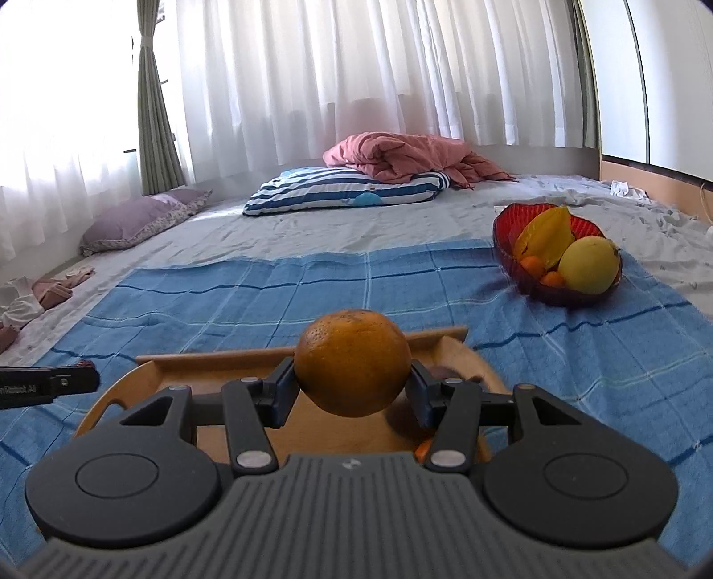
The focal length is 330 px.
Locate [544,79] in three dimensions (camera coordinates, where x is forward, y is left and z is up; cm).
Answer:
(124.6, -97.8, 103.8)

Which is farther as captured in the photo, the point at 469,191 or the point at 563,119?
the point at 563,119

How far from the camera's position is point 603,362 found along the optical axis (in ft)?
0.847

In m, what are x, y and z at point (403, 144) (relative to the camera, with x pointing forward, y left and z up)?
(0.992, -0.164, 0.443)

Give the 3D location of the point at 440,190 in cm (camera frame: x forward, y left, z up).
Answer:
(107.7, -30.0, 31.6)

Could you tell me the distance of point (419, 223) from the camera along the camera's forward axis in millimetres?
803

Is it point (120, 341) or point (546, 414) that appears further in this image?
point (120, 341)

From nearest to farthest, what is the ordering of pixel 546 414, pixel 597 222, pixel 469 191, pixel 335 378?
pixel 546 414
pixel 335 378
pixel 597 222
pixel 469 191

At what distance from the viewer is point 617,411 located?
204 millimetres

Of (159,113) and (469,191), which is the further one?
(159,113)

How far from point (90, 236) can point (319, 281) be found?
4.044 ft

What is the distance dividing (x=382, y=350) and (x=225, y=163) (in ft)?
5.714

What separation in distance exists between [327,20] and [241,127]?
2.320 feet

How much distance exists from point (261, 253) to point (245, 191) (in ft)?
3.440

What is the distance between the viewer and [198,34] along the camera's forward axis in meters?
1.246

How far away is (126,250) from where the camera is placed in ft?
3.363

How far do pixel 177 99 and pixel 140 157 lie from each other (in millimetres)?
387

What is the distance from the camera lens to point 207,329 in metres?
0.424

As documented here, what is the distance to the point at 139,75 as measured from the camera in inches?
46.74

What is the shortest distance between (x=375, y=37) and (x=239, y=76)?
69.9 cm

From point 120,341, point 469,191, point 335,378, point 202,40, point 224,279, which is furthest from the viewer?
point 202,40

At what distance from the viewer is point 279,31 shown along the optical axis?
1270 millimetres

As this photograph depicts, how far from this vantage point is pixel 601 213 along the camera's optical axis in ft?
2.394
